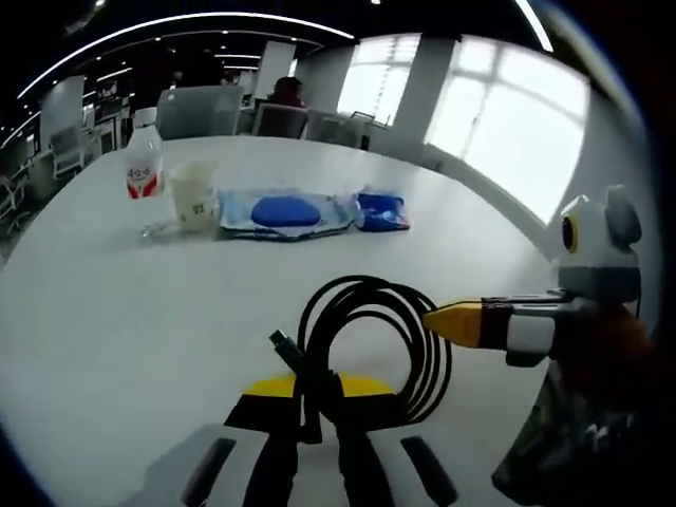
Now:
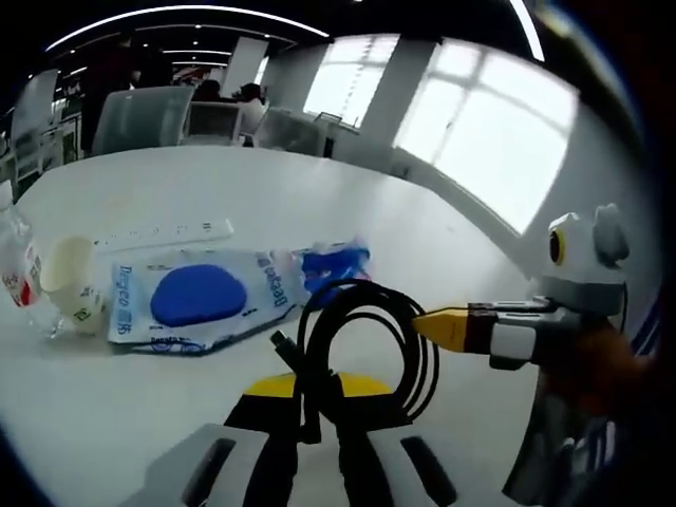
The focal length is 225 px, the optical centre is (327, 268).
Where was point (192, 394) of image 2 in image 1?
[283, 261]
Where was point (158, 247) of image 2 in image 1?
[246, 189]
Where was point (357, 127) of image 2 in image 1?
[389, 125]
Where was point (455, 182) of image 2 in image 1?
[484, 175]
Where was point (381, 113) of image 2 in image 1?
[411, 111]
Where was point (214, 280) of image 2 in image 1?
[298, 204]
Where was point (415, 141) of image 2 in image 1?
[444, 137]
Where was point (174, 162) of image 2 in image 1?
[237, 145]
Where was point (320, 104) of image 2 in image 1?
[352, 104]
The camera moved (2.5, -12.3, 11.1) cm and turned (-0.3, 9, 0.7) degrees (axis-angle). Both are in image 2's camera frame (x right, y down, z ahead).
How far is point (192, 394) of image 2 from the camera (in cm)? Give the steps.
In image 1: (283, 261)
Lens distortion: too large to triangulate
Depth ≈ 15.3 cm
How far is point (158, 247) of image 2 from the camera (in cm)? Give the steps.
In image 1: (246, 189)
Lens distortion: too large to triangulate
Depth ≈ 25.8 cm
